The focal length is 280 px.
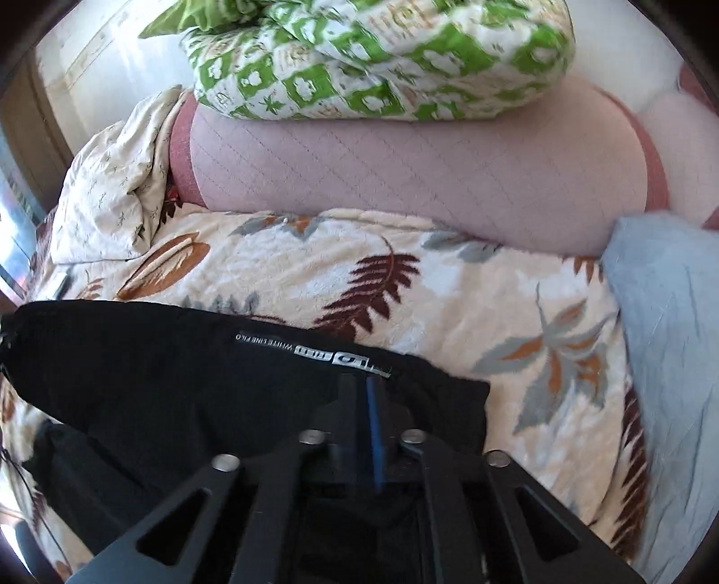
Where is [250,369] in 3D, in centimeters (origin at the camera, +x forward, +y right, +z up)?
(20.7, -8.4, -4.8)

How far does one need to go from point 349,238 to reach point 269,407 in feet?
0.647

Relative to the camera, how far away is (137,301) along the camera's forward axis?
0.918ft

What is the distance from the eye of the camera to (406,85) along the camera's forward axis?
16.0 cm

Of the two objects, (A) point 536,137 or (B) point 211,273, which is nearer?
(A) point 536,137

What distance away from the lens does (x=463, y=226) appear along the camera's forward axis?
0.972ft

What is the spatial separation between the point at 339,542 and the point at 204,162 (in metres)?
0.450

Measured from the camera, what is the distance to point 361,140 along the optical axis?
0.252 metres

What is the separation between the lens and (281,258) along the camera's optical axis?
0.970ft

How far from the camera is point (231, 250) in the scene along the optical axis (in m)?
0.310

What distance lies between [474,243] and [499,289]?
0.230 feet

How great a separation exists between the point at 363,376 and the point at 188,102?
49.3 cm

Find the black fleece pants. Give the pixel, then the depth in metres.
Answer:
[188,387], 0.200 metres

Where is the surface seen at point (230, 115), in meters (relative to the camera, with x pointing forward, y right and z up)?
(0.238, -0.145, 0.226)

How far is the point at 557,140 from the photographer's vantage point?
190 mm

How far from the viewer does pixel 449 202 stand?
28.0cm

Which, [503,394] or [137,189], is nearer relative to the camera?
[503,394]

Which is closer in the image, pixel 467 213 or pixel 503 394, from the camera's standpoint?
pixel 503 394
